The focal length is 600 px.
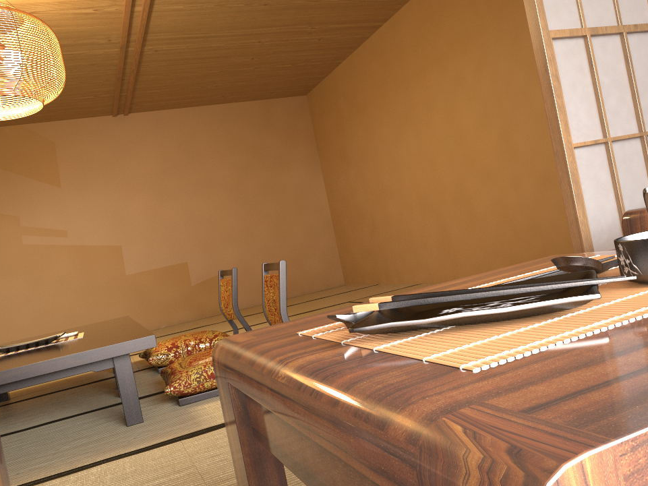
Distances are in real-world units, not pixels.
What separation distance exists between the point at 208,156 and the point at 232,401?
22.4ft

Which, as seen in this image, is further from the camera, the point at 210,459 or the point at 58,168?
the point at 58,168

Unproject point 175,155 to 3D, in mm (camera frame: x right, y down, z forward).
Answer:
(-1750, -1034, 7069)

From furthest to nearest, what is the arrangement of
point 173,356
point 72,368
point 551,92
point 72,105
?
point 72,105
point 173,356
point 72,368
point 551,92

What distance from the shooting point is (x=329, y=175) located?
752 centimetres

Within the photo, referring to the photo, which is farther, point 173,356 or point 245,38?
point 245,38

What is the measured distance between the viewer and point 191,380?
264 centimetres

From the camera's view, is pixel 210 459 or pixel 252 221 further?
pixel 252 221

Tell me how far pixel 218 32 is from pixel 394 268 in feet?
9.63

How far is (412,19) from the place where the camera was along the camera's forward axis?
17.1 feet

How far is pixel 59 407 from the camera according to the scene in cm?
322

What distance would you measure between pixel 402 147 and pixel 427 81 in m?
0.78

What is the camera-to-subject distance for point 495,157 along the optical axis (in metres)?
4.55

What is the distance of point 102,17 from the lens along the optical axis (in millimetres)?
4334

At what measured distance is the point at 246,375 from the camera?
0.53 m

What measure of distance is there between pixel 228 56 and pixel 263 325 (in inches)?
101

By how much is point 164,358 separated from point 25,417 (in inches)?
31.9

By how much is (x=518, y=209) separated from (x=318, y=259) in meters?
3.57

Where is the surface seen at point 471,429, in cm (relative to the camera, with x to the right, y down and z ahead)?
(6, 7, 24)

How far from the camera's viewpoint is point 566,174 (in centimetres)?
155

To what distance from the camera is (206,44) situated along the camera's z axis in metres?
5.26

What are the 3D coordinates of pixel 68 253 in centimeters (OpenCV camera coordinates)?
(-281, 11, 657)

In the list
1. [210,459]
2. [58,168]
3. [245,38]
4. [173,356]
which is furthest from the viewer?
[58,168]
